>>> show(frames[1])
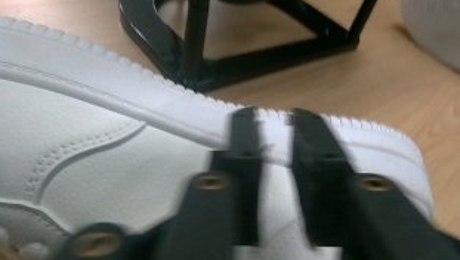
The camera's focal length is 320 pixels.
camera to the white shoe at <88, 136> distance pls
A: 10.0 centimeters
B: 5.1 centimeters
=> A
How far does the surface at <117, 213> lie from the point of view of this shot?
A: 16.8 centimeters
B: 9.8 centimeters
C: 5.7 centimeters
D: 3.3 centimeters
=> B
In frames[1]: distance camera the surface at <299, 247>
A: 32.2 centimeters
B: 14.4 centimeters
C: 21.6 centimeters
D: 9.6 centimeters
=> D
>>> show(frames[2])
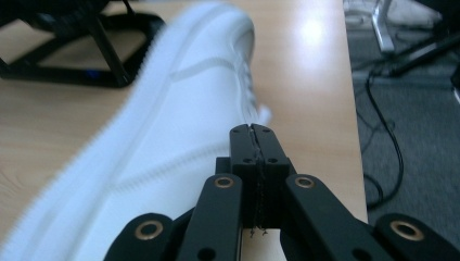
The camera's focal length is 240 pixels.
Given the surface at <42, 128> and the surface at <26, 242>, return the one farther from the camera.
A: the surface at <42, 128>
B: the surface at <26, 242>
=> A
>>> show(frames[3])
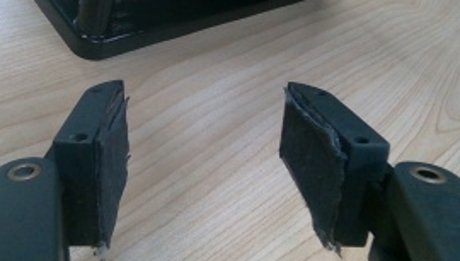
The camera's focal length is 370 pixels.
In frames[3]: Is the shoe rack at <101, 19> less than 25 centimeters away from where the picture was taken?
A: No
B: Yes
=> B
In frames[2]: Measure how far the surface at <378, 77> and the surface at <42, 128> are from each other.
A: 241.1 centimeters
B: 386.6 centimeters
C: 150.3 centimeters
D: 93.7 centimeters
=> C
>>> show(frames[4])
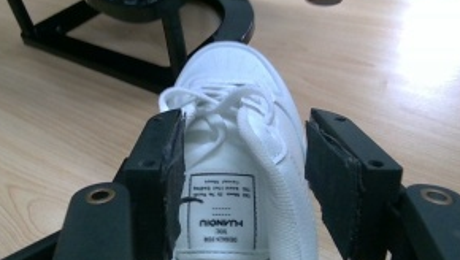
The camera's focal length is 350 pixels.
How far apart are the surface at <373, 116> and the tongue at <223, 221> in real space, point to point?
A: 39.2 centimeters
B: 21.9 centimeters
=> B
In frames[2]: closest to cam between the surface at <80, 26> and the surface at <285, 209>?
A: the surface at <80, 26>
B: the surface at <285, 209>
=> B
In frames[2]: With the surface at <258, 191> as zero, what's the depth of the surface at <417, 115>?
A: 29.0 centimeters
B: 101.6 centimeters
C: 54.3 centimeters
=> B
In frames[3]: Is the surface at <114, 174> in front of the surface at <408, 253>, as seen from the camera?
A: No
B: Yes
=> A
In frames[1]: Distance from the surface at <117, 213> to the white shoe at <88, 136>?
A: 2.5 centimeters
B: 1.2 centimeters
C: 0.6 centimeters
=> A
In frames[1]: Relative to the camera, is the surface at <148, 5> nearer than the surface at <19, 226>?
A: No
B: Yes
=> A
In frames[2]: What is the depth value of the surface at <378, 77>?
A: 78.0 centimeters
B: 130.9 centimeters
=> B
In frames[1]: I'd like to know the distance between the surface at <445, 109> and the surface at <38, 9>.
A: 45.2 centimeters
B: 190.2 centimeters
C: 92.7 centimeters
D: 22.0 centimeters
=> A
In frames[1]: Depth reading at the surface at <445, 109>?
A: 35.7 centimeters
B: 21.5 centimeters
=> A
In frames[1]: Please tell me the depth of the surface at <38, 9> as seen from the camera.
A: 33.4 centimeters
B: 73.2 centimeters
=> A
